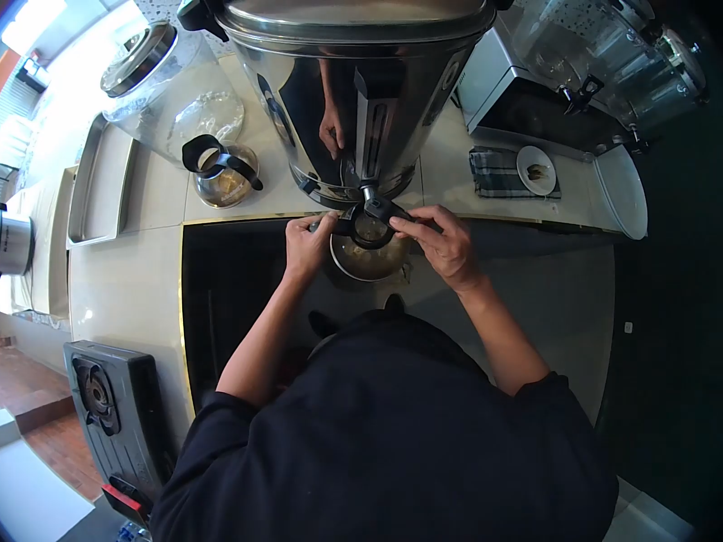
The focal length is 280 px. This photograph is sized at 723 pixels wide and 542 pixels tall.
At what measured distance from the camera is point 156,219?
0.60 m

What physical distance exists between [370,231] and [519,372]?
401mm

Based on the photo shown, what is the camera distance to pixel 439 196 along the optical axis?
0.63 metres

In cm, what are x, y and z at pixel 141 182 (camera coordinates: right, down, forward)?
(-64.9, -27.1, 60.2)

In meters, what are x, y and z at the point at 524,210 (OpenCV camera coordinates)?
(0.439, -0.165, 0.644)

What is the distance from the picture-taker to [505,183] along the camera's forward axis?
24.70 inches

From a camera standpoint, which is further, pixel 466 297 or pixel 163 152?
pixel 163 152

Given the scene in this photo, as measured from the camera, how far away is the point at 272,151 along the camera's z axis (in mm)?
617

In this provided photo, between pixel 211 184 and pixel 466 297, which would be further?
pixel 211 184

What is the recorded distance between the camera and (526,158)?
0.62 m

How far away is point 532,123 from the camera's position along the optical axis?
0.61 metres

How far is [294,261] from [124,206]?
0.65 metres

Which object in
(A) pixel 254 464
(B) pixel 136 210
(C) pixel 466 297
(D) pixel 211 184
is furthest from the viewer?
(B) pixel 136 210

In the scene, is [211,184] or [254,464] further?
[211,184]

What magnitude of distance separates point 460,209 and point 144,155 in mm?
920

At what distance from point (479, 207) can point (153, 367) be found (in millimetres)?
940

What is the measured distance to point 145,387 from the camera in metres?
0.51

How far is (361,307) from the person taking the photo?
1514 millimetres

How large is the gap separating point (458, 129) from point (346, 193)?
0.38m

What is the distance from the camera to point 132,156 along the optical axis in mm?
593

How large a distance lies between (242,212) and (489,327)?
61.5 cm

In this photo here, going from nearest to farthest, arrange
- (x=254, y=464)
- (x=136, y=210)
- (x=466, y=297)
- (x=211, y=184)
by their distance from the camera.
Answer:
1. (x=254, y=464)
2. (x=466, y=297)
3. (x=211, y=184)
4. (x=136, y=210)

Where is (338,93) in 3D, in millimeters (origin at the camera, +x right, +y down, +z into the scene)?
(-26, -215, 286)
